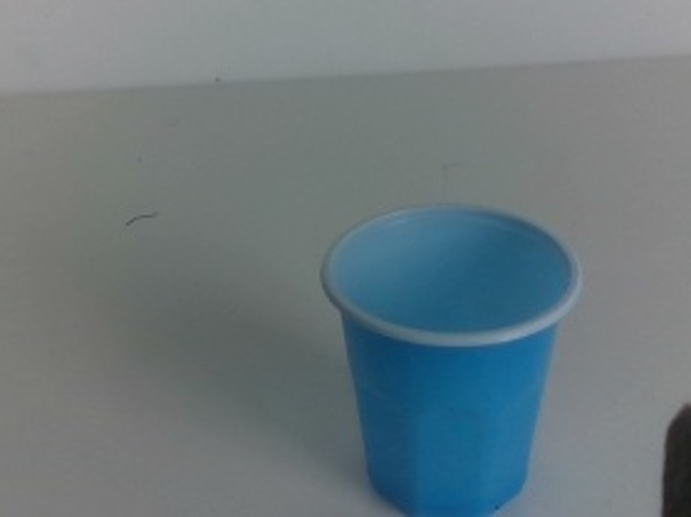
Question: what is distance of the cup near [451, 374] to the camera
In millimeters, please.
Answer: approx. 304 mm

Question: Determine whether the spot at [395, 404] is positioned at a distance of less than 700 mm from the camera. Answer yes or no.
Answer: yes

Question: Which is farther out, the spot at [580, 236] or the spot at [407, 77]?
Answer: the spot at [407, 77]

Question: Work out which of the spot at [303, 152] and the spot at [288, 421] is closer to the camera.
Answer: the spot at [288, 421]

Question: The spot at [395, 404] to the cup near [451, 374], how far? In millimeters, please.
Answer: approx. 23 mm

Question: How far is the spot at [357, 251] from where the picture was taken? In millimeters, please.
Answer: approx. 354 mm

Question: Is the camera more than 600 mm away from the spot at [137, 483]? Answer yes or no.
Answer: no

